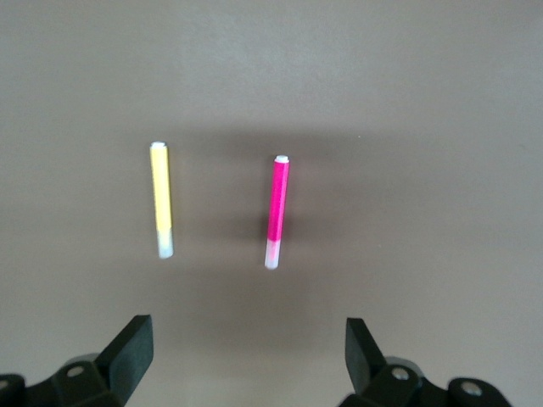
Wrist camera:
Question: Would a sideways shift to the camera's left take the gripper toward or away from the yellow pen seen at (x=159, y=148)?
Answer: toward

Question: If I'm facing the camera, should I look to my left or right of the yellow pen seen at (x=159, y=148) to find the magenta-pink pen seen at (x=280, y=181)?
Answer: left

